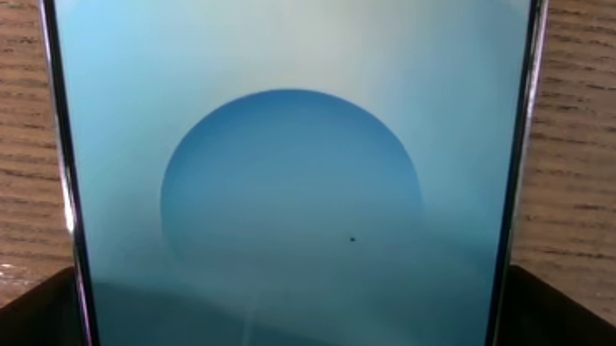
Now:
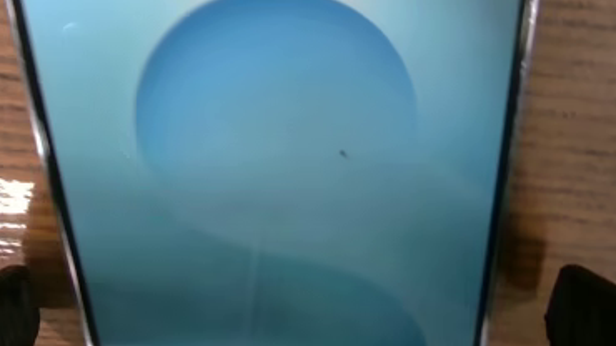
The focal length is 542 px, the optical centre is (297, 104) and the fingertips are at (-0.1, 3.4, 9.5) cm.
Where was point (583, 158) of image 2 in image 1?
[547, 258]
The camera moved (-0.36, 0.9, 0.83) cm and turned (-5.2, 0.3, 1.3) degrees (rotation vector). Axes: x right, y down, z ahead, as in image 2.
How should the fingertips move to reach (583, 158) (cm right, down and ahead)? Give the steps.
Same point in image 1: (547, 258)
Lens distortion: small
With the camera's turn undone = (547, 258) rotated by (5.2, -0.3, -1.3) degrees = (541, 200)
Shift in x = 541 - 583 = -42 px
Pixels from centre = 541 - 297 = 244 px
Depth = (focal length * move right - pixels from centre * move ahead) / shift = (542 * (-0.36) - 244 * 0.83) / (-42) = (-195.12 - 202.52) / (-42) = -397.64 / (-42) = 9.5 cm
Right of the camera = (x - centre x) * depth / focal length = (583 - 297) * 9.5 / 542 = 5.0 cm
Down from the camera = (y - centre y) * depth / focal length = (158 - 104) * 9.5 / 542 = 0.9 cm
From the fingertips = (right, down, depth) - fingertips = (5.0, 0.9, 9.5) - (-0.1, 3.4, 9.5) = (5.1, -2.5, 0.0) cm
Would closing now pinch that exact spot? no
